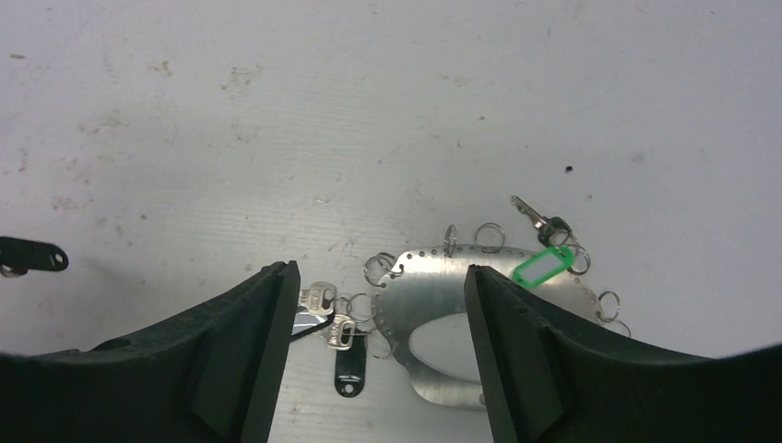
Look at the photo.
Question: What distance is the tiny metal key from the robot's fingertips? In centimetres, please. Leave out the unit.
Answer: 20.8

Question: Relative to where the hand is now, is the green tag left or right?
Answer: right

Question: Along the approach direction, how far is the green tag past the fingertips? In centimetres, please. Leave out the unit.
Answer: 8.8

